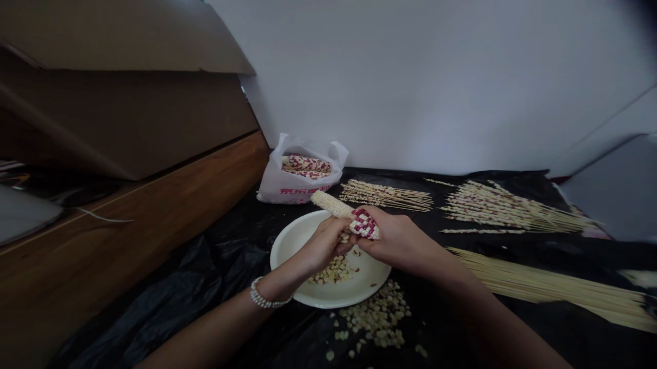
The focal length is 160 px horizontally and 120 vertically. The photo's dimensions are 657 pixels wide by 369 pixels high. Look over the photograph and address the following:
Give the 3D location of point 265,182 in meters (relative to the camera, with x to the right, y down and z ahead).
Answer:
(-0.173, -0.015, 0.403)

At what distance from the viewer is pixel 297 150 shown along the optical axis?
542mm

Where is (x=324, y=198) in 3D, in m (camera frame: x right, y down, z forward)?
(-0.017, 0.025, 0.268)

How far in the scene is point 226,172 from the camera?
440 millimetres

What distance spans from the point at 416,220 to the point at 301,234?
0.292 m

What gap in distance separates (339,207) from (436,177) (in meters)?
0.472

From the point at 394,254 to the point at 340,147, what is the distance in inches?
13.84

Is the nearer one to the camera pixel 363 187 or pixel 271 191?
pixel 271 191

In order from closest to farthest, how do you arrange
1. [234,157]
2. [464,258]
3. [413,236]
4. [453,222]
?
[413,236] < [464,258] < [453,222] < [234,157]

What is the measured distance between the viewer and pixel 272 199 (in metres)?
0.443

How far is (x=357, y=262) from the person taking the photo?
32.2cm

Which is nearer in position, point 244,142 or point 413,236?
point 413,236

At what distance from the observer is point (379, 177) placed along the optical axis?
1.861 feet

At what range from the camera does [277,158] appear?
1.104ft

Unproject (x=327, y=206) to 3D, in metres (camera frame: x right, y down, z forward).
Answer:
(-0.011, 0.043, 0.261)

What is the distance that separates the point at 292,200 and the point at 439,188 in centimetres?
45.5

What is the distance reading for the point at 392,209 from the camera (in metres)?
0.445

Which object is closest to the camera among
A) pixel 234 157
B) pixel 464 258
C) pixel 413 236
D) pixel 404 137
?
pixel 413 236

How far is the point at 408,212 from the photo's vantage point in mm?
432

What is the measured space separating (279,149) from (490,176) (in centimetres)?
64.6

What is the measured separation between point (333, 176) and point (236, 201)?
0.326m

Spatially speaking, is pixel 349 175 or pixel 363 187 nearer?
pixel 363 187

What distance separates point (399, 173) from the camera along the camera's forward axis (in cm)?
58.5
